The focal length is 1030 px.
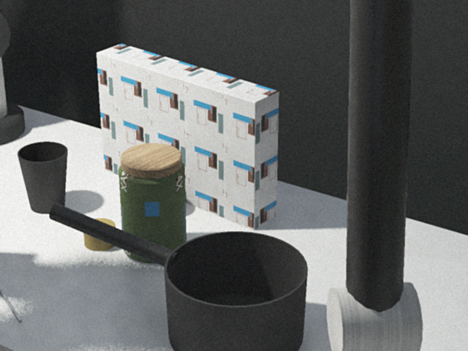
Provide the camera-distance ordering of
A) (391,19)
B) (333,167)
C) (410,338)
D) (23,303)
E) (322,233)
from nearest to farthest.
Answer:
1. (391,19)
2. (410,338)
3. (23,303)
4. (322,233)
5. (333,167)

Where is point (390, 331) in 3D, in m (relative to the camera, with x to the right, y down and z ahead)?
(0.160, 0.160, 1.058)

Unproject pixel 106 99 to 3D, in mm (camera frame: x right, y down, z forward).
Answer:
(-197, -118, 1593)

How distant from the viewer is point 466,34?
5.221 ft

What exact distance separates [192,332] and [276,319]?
0.318ft

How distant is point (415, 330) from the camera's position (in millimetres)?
1061

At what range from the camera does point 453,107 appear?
1.652 metres

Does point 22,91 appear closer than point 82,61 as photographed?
No

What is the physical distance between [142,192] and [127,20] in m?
0.698

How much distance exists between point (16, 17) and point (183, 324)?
1.139 m

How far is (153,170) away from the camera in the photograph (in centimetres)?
133.8

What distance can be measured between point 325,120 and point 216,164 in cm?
37.3

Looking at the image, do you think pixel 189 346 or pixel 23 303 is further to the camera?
pixel 23 303

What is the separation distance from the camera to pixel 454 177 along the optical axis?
1.700 metres

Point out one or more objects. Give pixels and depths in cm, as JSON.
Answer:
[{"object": "cup", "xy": [44, 174], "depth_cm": 148.9}]

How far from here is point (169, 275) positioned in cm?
123.7

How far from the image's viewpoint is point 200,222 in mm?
1505

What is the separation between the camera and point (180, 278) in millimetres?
1273
